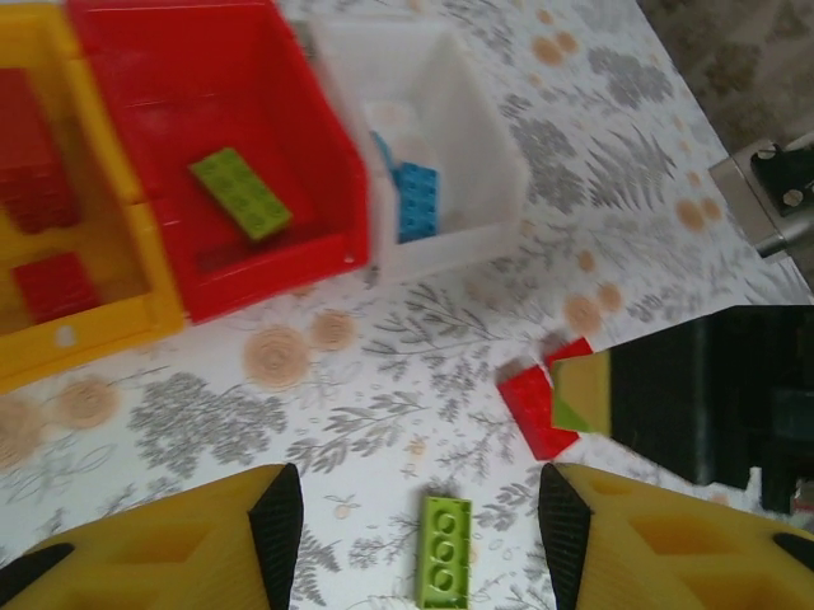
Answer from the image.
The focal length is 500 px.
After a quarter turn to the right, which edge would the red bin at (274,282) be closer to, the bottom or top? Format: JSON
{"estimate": "top"}
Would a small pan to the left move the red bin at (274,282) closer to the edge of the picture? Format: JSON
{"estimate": "no"}
